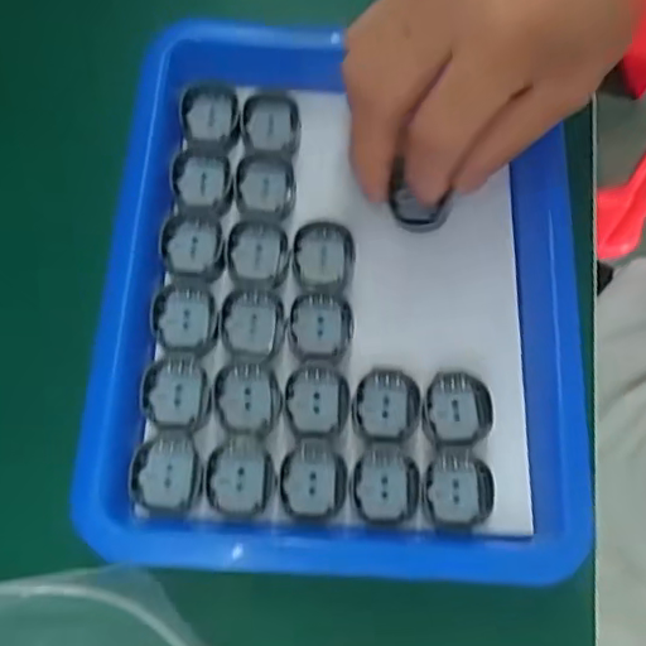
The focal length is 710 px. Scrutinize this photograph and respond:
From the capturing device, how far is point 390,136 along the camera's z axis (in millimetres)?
261

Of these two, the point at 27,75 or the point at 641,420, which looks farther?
the point at 27,75

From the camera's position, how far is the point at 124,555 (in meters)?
0.227

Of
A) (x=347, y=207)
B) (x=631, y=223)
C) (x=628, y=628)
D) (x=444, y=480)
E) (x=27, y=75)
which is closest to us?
(x=444, y=480)

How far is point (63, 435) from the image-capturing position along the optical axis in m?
0.584

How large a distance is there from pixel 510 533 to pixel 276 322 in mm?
115

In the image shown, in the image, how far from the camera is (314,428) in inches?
10.27

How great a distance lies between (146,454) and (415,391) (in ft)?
0.331

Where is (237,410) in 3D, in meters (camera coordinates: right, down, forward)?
(-0.031, 0.032, 0.262)

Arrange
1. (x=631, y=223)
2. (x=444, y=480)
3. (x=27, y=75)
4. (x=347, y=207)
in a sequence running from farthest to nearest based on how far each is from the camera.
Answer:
(x=631, y=223)
(x=27, y=75)
(x=347, y=207)
(x=444, y=480)

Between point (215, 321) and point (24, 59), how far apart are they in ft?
1.048

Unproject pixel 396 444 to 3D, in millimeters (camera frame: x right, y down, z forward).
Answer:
(27, 45, 261)

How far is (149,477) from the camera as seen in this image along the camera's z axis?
0.249 metres

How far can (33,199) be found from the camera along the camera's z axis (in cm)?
54.6

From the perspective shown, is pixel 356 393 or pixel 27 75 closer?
pixel 356 393

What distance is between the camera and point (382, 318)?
28.0cm

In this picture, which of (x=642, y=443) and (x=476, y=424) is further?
(x=642, y=443)

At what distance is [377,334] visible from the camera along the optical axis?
276 mm

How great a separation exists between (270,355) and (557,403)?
111mm

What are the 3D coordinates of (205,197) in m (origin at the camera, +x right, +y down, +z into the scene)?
(-0.048, -0.051, 0.291)

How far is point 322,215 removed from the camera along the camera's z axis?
29.2cm

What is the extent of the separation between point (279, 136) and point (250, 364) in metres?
0.102

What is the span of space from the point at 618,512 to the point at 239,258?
22.6cm
